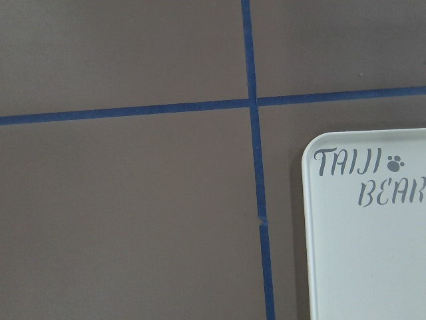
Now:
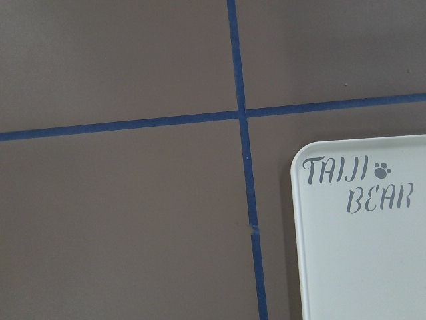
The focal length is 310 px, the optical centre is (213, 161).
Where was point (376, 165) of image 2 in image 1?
[389, 157]
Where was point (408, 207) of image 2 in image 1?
[420, 201]
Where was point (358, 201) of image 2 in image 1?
[370, 194]
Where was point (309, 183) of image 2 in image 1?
[321, 174]
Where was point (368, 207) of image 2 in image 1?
[380, 201]
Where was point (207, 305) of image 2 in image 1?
[213, 297]
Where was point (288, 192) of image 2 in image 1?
[298, 183]
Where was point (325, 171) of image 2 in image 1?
[337, 162]
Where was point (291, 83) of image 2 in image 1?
[304, 72]
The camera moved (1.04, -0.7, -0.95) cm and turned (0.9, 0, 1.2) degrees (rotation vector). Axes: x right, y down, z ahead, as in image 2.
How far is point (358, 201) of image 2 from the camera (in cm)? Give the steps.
Match in image 1: (370, 194)
Lens distortion: small
Without the rotation = (370, 194) rotated by (-0.9, 0, -1.2) degrees = (371, 196)
Shift in x = 371 - 358 = 13 px
Pixels from centre = 371 - 213 = 158 px
Depth = (focal length * move right - pixels from centre * move ahead) / shift = (310 * 1.04 - 158 * (-0.95)) / 13 = (322.4 - (-150.1)) / 13 = 472.5 / 13 = 36.3 cm
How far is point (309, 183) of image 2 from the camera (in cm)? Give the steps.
Match in image 1: (321, 174)
Lens distortion: small
Without the rotation = (321, 174) rotated by (-0.9, 0, -1.2) degrees = (321, 177)
Shift in x = 321 - 309 = 12 px
Pixels from centre = 321 - 213 = 108 px
Depth = (focal length * move right - pixels from centre * move ahead) / shift = (310 * 1.04 - 108 * (-0.95)) / 12 = (322.4 - (-102.6)) / 12 = 425 / 12 = 35.4 cm
